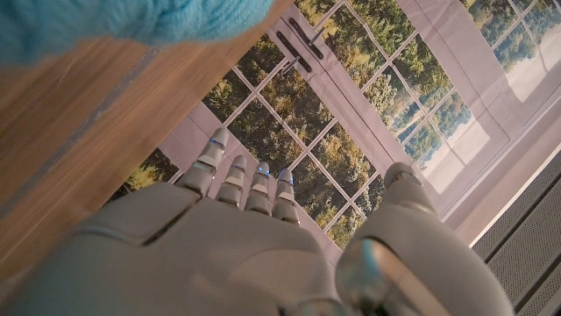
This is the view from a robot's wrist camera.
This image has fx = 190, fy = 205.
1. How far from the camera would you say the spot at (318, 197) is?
The spot at (318, 197) sits about 56.5 cm away.
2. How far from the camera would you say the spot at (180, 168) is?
The spot at (180, 168) sits about 49.9 cm away.
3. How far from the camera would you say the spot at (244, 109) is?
The spot at (244, 109) sits about 51.3 cm away.
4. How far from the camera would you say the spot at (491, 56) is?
The spot at (491, 56) sits about 59.5 cm away.
